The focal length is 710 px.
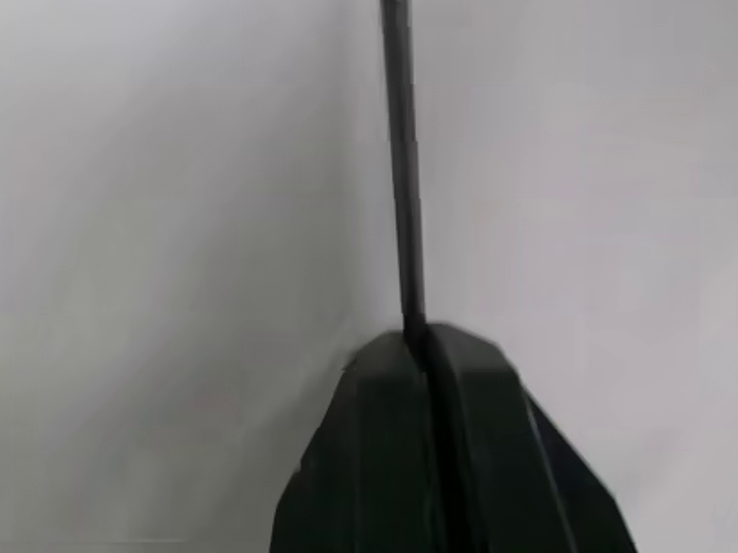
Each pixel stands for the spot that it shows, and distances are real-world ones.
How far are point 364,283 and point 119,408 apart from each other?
0.139 feet

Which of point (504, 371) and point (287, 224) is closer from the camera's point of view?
point (504, 371)

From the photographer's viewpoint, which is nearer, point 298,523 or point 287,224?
point 298,523

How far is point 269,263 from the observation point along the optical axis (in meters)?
0.108

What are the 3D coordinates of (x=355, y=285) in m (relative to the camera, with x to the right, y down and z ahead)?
(-0.002, 0.002, 0.113)

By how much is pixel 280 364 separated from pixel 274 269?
0.051 ft

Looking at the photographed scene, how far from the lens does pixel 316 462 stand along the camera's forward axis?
70mm

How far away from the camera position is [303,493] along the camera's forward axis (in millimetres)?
67

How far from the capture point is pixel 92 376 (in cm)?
10.4

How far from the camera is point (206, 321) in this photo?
107 mm

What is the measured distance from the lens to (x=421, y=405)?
74 millimetres

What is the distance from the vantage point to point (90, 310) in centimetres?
10.2

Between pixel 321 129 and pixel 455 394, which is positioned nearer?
pixel 455 394

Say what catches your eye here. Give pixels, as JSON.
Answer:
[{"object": "thin rod", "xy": [396, 124]}]

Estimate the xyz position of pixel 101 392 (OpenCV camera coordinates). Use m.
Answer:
(-0.040, 0.018, 0.105)

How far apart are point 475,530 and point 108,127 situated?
71 millimetres

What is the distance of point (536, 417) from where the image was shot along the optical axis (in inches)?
2.85
